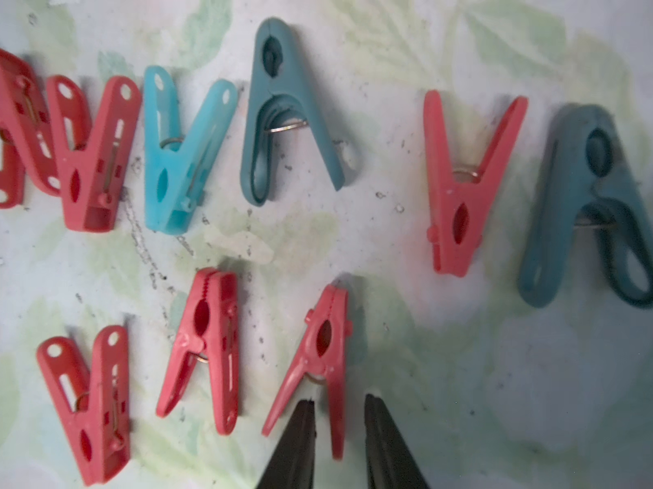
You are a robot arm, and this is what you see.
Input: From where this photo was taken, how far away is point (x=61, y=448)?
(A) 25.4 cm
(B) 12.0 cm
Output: B
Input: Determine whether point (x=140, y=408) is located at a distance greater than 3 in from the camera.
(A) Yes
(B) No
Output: A
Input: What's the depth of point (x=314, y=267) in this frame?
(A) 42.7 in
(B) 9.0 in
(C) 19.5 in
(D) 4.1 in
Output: D
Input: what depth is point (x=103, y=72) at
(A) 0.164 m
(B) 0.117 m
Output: B
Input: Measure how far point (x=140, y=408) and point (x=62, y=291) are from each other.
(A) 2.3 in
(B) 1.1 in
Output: A
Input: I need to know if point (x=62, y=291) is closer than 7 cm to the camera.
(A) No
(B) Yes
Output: A
